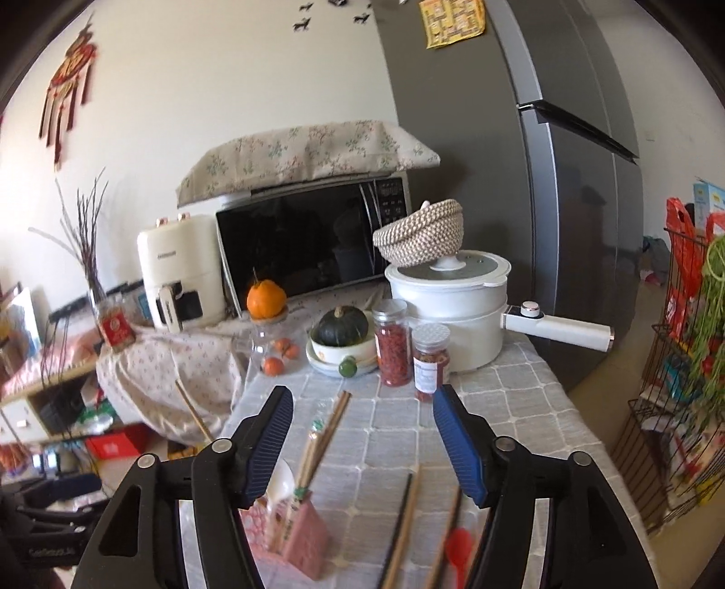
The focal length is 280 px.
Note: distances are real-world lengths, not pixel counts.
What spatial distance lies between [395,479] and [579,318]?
612 millimetres

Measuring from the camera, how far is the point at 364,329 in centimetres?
53.2

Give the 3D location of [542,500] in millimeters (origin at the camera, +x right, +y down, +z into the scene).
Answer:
(207, 212, 224)

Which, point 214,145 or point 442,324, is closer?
point 442,324

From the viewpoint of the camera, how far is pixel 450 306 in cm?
41.6

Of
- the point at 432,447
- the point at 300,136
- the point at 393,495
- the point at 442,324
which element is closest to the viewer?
the point at 393,495

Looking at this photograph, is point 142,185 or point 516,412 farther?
point 142,185

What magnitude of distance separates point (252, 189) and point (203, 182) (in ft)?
0.344

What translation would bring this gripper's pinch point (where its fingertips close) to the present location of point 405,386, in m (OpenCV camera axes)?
(0.072, 0.083, 0.350)

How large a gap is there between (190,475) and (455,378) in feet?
1.512

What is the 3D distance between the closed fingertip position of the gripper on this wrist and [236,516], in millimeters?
85

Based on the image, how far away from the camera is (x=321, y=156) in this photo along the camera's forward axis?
1.718ft

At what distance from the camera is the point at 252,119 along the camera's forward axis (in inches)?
27.10

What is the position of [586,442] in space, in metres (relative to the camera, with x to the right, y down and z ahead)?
(0.310, 0.173, 0.270)

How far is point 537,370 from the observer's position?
431 millimetres

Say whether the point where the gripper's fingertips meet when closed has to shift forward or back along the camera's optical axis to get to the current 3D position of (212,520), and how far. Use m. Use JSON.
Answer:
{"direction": "back", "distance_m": 0.084}

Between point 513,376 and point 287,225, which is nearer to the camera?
point 513,376

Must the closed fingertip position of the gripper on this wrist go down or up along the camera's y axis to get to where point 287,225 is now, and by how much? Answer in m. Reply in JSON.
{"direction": "up", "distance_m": 0.239}

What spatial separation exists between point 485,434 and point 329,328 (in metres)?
0.457

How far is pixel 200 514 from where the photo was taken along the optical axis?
4.6cm

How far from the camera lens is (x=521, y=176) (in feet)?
1.558

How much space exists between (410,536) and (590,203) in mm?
742

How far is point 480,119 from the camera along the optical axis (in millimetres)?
500

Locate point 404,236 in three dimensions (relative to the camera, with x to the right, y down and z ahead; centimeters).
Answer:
(6.6, -13.5, 44.4)

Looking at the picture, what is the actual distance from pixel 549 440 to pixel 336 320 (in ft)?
1.380

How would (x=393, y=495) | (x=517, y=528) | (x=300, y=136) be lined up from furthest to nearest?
1. (x=300, y=136)
2. (x=393, y=495)
3. (x=517, y=528)

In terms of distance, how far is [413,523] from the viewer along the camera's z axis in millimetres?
247
